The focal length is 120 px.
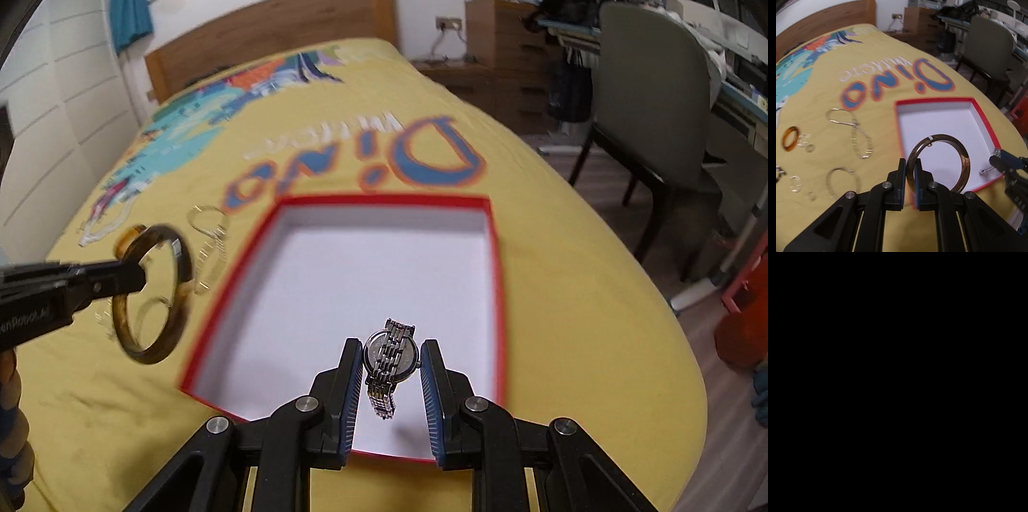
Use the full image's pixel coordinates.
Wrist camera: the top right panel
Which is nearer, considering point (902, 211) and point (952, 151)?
point (902, 211)

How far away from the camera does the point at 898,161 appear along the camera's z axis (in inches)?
8.44

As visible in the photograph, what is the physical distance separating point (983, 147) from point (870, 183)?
0.257 meters

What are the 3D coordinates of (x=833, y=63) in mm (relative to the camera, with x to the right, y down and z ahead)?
(-349, -311, 465)

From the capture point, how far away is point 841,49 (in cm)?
61.1

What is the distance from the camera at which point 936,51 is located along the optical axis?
5.104 feet

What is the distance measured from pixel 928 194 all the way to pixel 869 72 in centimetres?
40.5

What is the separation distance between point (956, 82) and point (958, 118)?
0.586 ft

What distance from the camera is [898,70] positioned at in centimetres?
38.0

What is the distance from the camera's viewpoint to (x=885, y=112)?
0.278 meters

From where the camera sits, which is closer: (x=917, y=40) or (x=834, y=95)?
(x=834, y=95)

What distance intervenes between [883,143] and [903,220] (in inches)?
5.91

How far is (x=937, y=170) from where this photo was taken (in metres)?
0.205

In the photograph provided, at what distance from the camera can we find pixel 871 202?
0.060 m

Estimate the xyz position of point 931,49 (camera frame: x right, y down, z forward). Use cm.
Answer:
(42.1, -116.1, 150.3)

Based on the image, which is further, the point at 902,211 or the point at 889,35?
the point at 889,35

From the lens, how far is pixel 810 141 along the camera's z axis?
0.734ft
